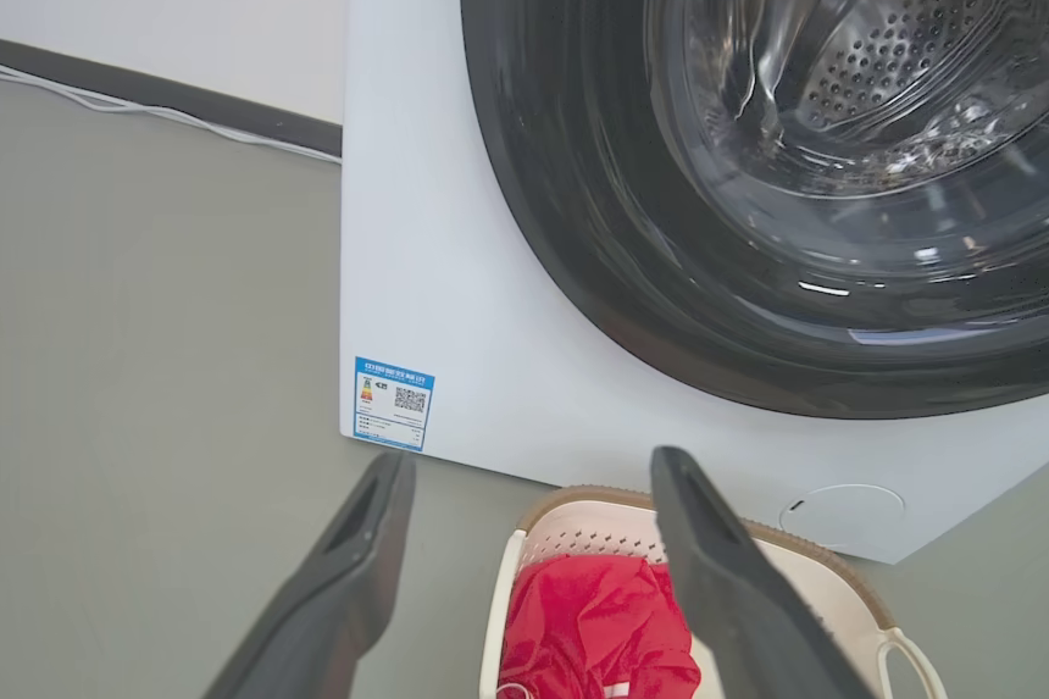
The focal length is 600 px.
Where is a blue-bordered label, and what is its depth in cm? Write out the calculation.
Position in the image: (393, 392)
Edge pixels: (353, 398), (428, 411)
Size in pixels = sqrt((428 - 353)^2 + (411 - 398)^2) = 76 px
Physical size: about 7.5 cm
Depth = focal length * physical size / size in pixels = 600 * 7.5 / 76 = 59.2 cm
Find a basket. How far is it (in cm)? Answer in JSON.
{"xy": [588, 520], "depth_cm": 47.8}
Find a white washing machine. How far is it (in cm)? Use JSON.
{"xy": [811, 217], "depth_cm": 40.4}
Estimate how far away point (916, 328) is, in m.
0.41
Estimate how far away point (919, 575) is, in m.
0.73
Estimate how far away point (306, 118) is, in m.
1.00
